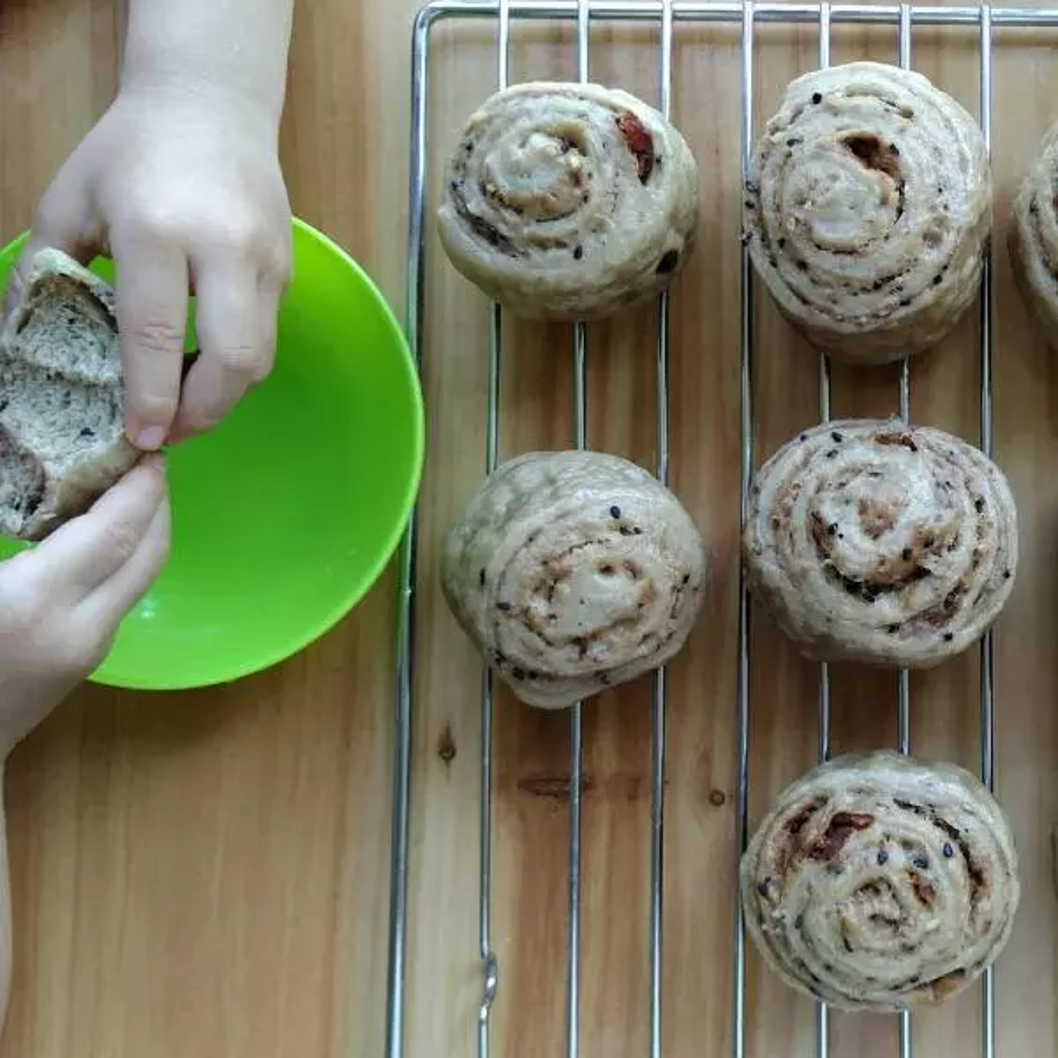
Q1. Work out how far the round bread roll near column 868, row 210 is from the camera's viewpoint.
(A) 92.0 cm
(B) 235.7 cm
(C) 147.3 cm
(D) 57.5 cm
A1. D

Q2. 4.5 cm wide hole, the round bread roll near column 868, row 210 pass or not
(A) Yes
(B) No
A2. B

